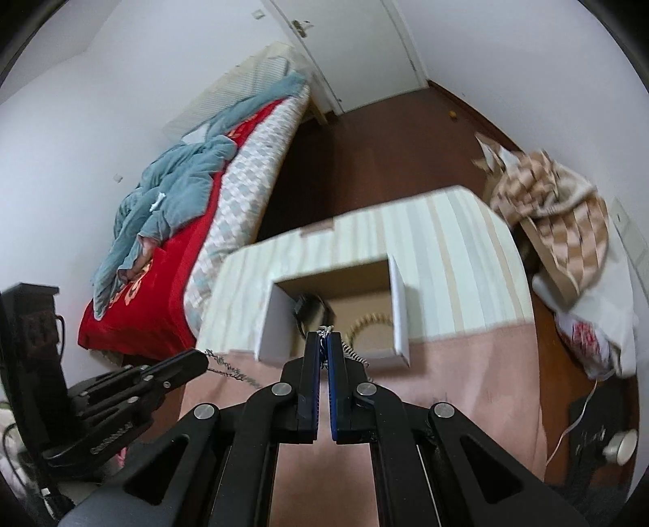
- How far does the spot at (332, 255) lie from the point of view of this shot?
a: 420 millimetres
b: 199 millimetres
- a
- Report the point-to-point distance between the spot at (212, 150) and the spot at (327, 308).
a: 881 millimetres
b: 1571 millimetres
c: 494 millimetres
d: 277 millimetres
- a
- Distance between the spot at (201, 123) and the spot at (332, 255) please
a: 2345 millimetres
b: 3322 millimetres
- a
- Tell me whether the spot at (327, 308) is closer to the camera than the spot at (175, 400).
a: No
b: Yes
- b
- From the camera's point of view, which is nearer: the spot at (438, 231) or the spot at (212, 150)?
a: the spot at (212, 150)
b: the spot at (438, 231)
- b
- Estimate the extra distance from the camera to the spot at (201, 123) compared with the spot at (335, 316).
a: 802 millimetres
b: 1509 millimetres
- b
